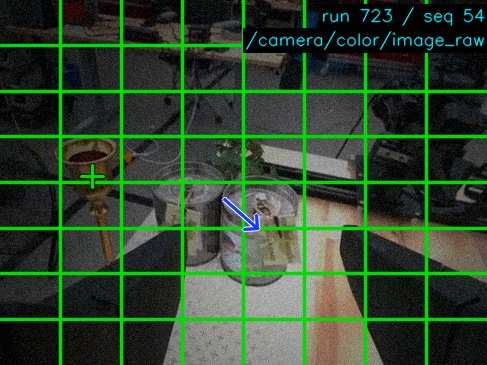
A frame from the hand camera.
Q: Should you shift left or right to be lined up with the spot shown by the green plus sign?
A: left
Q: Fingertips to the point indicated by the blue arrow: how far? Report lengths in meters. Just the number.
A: 0.189
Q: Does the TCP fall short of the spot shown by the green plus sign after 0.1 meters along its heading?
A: Nope
